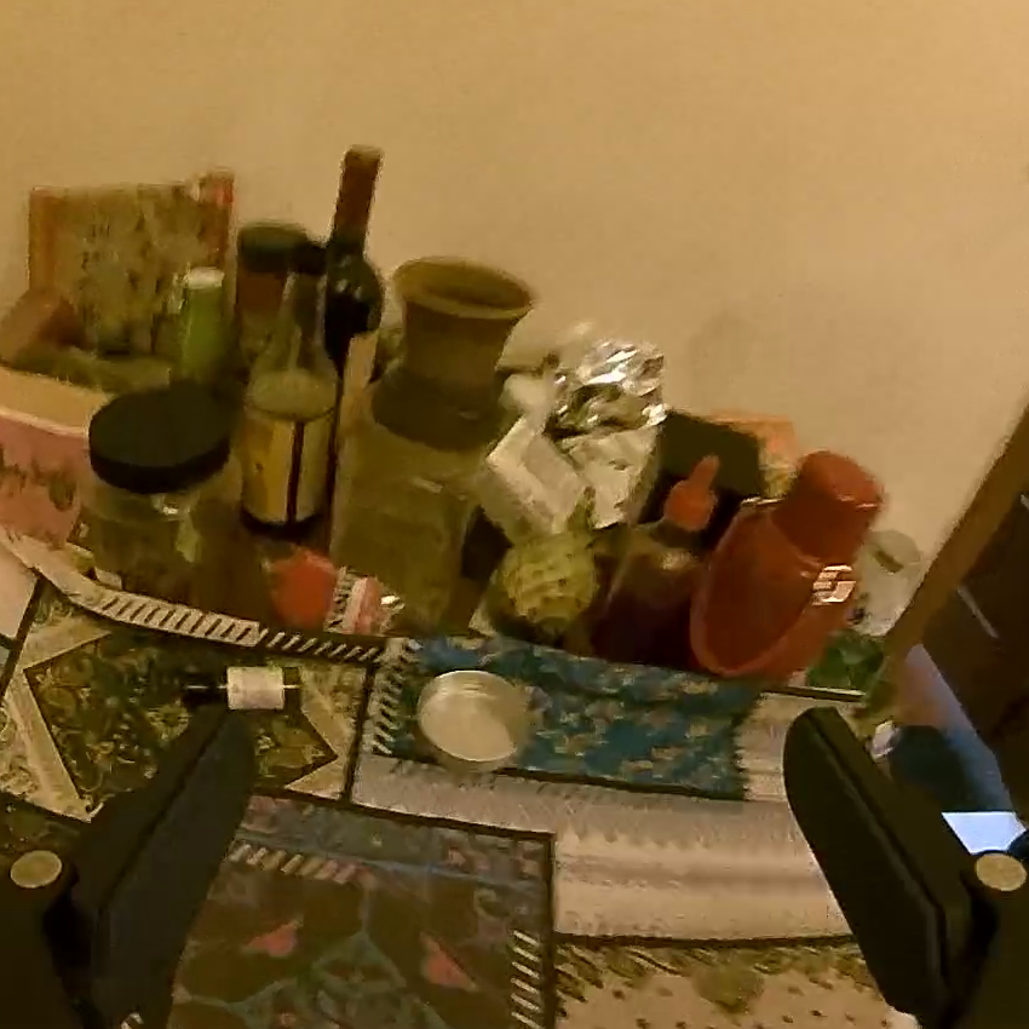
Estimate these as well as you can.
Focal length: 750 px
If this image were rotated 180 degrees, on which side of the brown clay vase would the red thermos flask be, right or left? Left
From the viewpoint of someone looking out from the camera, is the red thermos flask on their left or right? Right
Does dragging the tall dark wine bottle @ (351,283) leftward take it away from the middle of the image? Yes
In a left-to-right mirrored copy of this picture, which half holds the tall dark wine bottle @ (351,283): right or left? Right
